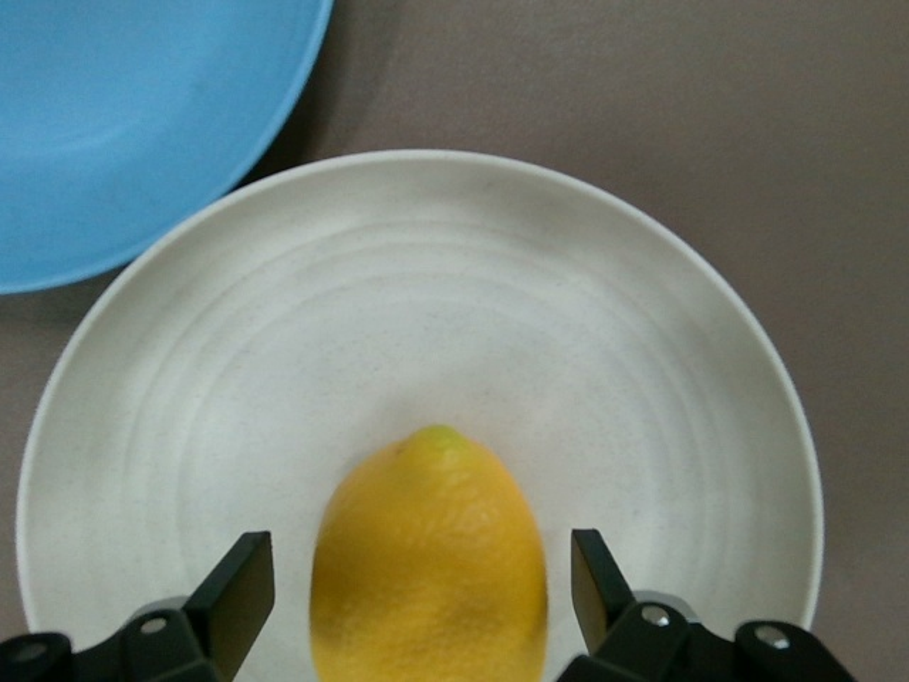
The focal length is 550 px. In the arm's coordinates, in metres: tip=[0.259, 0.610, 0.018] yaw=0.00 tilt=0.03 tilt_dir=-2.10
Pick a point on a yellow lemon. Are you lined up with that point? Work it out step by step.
Yellow lemon: pixel (431, 563)
Where the gripper would land: (421, 543)
Gap right in the picture ~ 0.004 m
Gap up in the picture ~ 0.014 m, ignoring height (the point only appears below the landing spot because of the viewpoint)
Picture right, in the arm's axes = (cos(yaw), sin(yaw)) = (cos(0.00), sin(0.00)) = (1.000, 0.000)
Picture up, in the arm's axes = (-sin(yaw), cos(yaw)) = (0.000, 1.000)
Move = gap right * picture right + gap up * picture up = 0.004 * (1.000, 0.000) + 0.014 * (0.000, 1.000) = (0.004, 0.014) m
Target = tip + move = (0.259, 0.610) + (0.004, 0.014) = (0.263, 0.624) m
Length of the move = sqrt(0.004**2 + 0.014**2) = 0.015 m
Lined up (within 0.02 m)? 0.015 < 0.02, so yes
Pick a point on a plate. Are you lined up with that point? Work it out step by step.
Plate: pixel (568, 311)
Where the gripper would land: (421, 543)
Gap right in the picture ~ 0.044 m
Gap up in the picture ~ 0.068 m
Picture right, in the arm's axes = (cos(yaw), sin(yaw)) = (cos(0.00), sin(0.00)) = (1.000, 0.000)
Picture up, in the arm's axes = (-sin(yaw), cos(yaw)) = (0.000, 1.000)
Move = gap right * picture right + gap up * picture up = 0.044 * (1.000, 0.000) + 0.068 * (0.000, 1.000) = (0.044, 0.068) m
Target = tip + move = (0.259, 0.610) + (0.044, 0.068) = (0.303, 0.678) m
Length of the move = sqrt(0.044**2 + 0.068**2) = 0.081 m
Lined up (within 0.02 m)? 0.081 >= 0.02, so no
